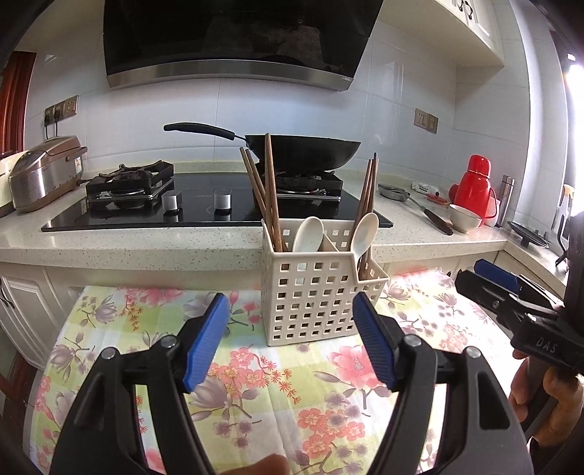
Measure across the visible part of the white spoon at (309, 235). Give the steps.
Real span ≈ 3.4 cm
Opposite edges: (296, 231), (322, 240)
Span in the image = √((322 − 296)² + (240 − 231)²) = 28 px
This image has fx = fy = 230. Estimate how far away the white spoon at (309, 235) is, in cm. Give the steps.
Distance from the camera = focal length × real span ÷ span in the image = 230 × 3.4 ÷ 28 = 27.9 cm
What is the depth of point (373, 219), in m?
0.269
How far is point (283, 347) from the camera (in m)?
0.274
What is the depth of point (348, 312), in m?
0.269
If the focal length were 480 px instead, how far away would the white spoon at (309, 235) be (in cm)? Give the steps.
Distance from the camera = focal length × real span ÷ span in the image = 480 × 3.4 ÷ 28 = 58.3 cm
